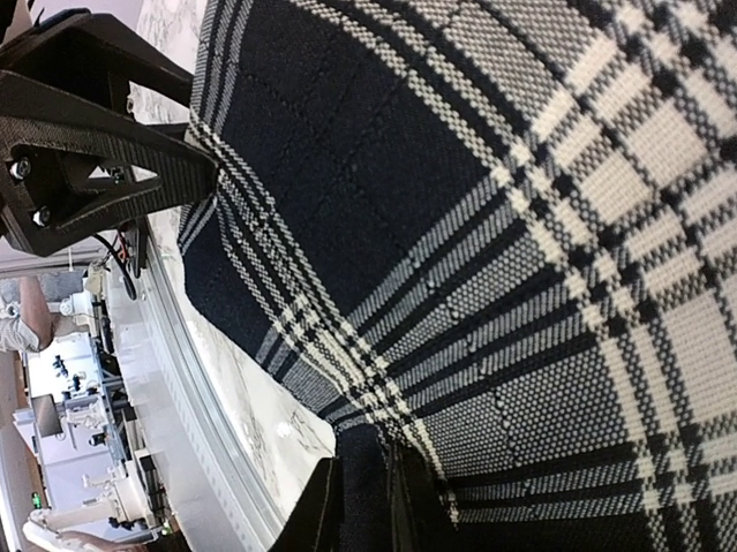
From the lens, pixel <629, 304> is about 5 cm away.
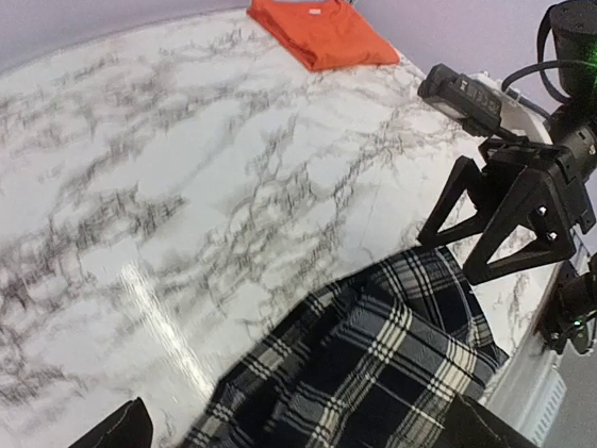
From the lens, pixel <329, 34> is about 57 cm away.
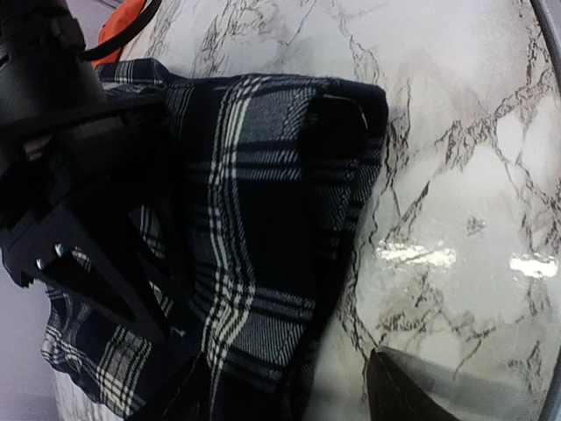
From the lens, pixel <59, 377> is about 41 cm away.
